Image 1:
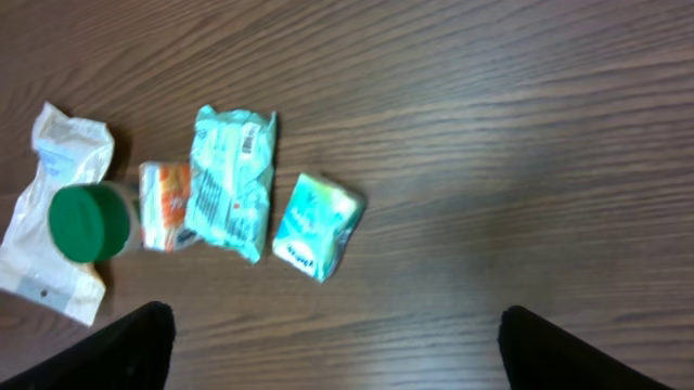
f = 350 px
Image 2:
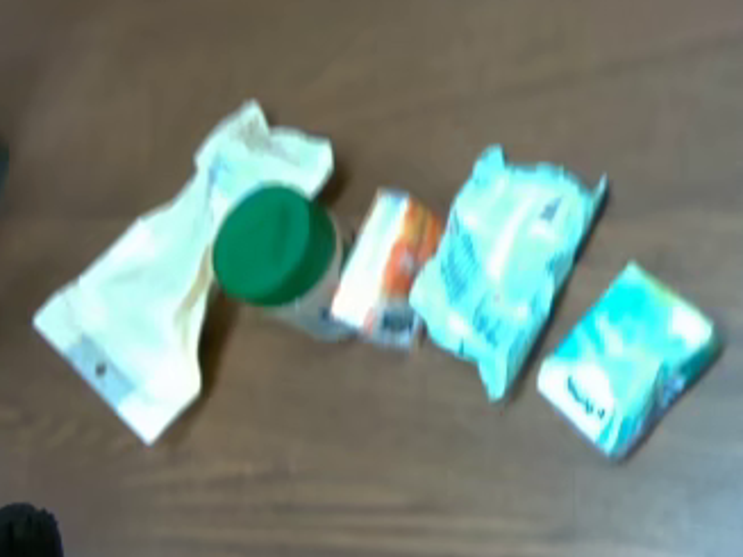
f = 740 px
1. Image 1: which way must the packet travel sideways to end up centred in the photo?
Right
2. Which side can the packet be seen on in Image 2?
Right
